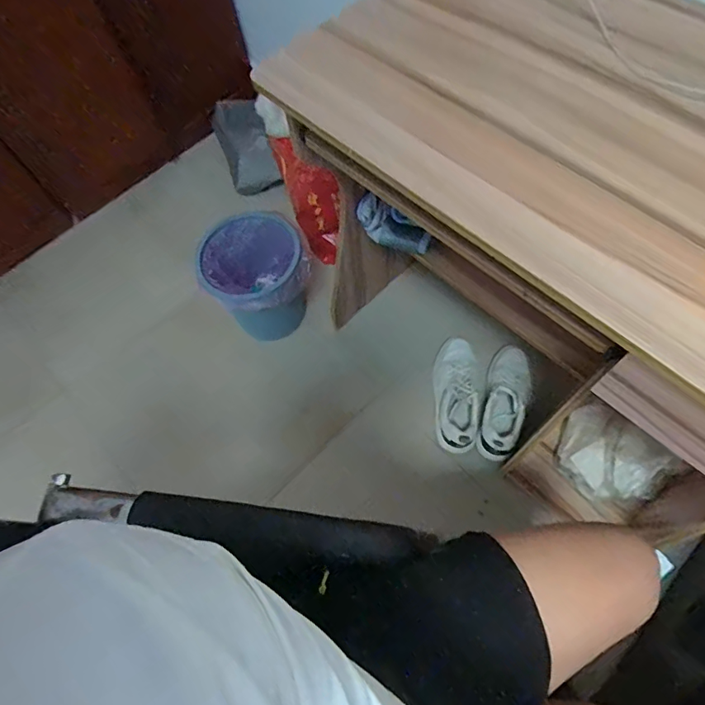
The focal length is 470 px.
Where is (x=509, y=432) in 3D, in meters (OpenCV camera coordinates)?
(0.356, 0.182, 1.062)

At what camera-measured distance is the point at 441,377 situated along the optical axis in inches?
45.90

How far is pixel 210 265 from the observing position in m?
1.141

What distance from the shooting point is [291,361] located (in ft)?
4.011

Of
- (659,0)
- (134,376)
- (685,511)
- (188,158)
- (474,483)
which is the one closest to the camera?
(659,0)

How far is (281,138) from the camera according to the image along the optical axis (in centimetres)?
112.4

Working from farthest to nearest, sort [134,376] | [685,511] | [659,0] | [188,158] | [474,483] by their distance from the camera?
[188,158]
[134,376]
[474,483]
[685,511]
[659,0]

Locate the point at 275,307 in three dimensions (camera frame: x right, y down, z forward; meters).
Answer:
(-0.180, -0.105, 1.094)

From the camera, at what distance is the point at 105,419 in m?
1.161

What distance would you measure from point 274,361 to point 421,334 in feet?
1.284

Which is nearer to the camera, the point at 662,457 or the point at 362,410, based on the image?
the point at 662,457

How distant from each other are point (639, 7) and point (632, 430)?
2.306ft

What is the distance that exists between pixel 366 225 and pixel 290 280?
21.9 cm

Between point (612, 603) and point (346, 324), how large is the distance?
2.943 ft

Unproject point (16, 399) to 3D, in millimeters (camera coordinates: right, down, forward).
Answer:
(-871, 121, 1215)

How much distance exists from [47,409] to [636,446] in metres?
1.379

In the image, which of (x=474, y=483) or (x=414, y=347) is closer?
(x=474, y=483)

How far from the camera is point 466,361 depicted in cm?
116.6

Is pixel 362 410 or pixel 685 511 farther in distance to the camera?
pixel 362 410

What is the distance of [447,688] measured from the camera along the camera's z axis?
497mm

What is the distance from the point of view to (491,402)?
1.096 meters

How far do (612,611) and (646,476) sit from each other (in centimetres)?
51.9

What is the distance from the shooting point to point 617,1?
625mm
